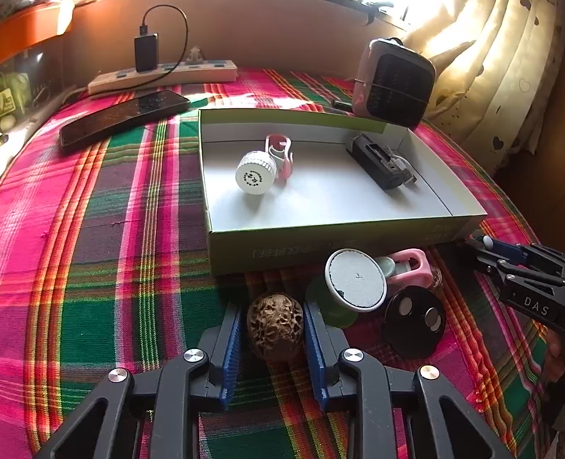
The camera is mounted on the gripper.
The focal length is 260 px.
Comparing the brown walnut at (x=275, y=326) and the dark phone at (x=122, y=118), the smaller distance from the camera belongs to the brown walnut.
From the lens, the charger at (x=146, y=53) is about 29.6 centimetres away.
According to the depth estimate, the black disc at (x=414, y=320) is 12.1 centimetres from the camera.
